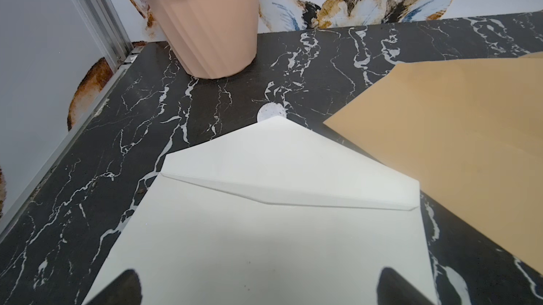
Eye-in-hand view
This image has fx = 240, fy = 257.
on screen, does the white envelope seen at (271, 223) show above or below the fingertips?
In the shot, the white envelope seen at (271, 223) is above the fingertips.
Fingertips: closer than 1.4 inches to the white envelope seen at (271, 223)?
no
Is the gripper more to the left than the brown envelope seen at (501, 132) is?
yes
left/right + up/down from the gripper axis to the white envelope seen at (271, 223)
It's 0.3 inches right and 1.7 inches down.
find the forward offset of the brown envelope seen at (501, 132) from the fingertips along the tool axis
Roughly 5.0 inches ahead of the tips.
